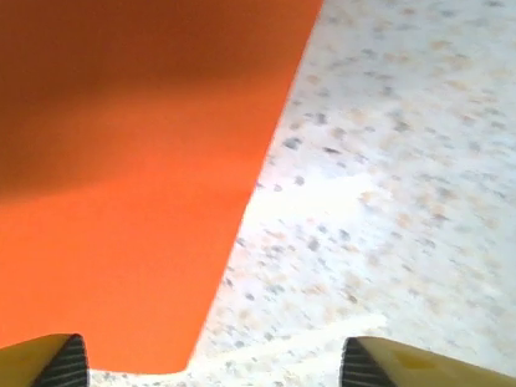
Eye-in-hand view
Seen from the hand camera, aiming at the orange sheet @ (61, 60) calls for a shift up.
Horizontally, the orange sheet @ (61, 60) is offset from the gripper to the left.
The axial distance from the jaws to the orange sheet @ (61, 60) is 46 mm.
